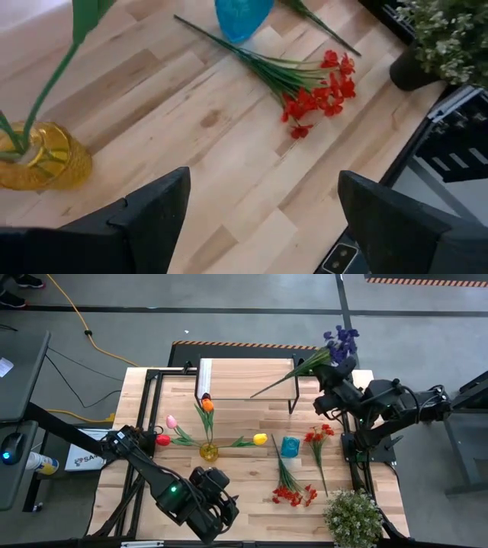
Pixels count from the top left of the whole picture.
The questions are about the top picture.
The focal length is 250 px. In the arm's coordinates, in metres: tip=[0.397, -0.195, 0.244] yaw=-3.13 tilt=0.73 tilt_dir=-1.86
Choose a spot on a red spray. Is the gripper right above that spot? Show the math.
Red spray: at (316, 86)
Going straight down, the gripper lands at: (208, 211)
Gap right in the picture: about 0.155 m
Gap up in the picture: about 0.185 m
Picture right, in the arm's axes = (cos(yaw), sin(yaw)) = (cos(-3.13), sin(-3.13)) = (-1.000, -0.012)
Picture up, in the arm's axes = (-sin(yaw), cos(yaw)) = (0.012, -1.000)
Move = gap right * picture right + gap up * picture up = 0.155 * (-1.000, -0.012) + 0.185 * (0.012, -1.000) = (-0.153, -0.187) m
New position = tip + move = (0.397, -0.195) + (-0.153, -0.187) = (0.244, -0.382) m
Distance to move = sqrt((-0.153)^2 + (-0.187)^2) = 0.242 m
Lined up (within 0.02 m)? 0.242 >= 0.02, so no
